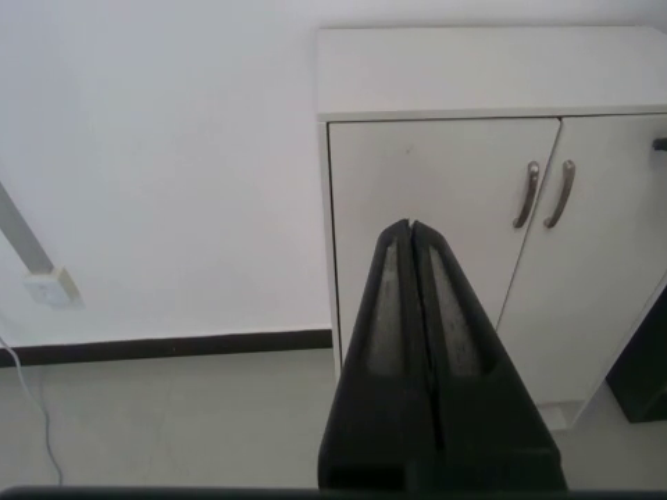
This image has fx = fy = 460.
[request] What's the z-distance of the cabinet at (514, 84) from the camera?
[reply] About 18.4 in from the camera.
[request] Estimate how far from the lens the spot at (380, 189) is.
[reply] Around 18.8 in.
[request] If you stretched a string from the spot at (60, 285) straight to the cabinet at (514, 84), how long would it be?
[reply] Close to 34.1 in.
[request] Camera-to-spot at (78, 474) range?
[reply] That's 37.0 in.
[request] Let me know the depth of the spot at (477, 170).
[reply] I'd say 18.5 in.
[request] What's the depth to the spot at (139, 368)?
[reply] That's 42.6 in.
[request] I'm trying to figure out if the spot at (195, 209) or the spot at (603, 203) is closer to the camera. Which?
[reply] It's the spot at (603, 203).
